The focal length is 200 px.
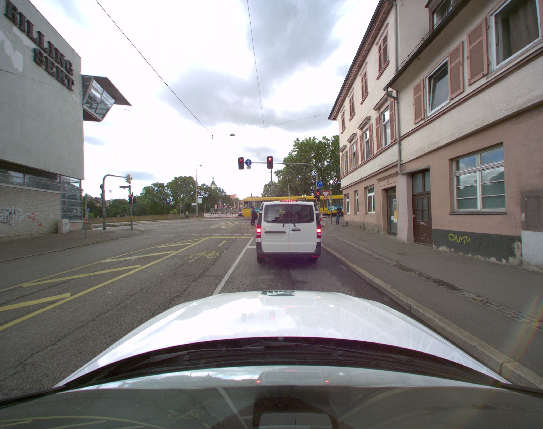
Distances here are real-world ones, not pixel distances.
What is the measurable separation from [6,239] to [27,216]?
2.03 meters

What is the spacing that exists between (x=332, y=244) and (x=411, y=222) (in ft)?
11.9

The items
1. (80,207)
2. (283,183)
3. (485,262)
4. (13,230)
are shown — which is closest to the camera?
(485,262)

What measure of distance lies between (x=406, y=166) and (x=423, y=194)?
56.9 inches

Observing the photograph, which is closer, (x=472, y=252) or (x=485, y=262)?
(x=485, y=262)

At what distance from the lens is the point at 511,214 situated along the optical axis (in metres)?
5.05

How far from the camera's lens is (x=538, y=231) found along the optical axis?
4.53 metres

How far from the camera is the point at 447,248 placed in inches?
276

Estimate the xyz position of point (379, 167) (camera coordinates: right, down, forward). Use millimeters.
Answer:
(5908, -2536, 11480)

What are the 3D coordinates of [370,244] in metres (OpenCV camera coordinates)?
(4.09, 1.35, 8.75)

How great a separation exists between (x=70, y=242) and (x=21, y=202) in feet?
18.7

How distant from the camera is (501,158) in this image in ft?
17.1

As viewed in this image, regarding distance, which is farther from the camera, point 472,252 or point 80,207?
point 80,207

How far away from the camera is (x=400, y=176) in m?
9.45

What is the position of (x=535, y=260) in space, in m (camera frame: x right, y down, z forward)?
(5.88, 1.06, 4.60)

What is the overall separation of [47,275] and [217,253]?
4399 mm

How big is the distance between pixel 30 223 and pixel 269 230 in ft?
63.0

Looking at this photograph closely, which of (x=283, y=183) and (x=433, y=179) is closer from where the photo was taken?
(x=433, y=179)

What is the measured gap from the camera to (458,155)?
648 cm

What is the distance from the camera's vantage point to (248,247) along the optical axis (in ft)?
29.1

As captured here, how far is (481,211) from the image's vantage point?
5954mm

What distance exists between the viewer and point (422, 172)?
8.31m

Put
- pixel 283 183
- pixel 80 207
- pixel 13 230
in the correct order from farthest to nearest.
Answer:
pixel 283 183 > pixel 80 207 > pixel 13 230
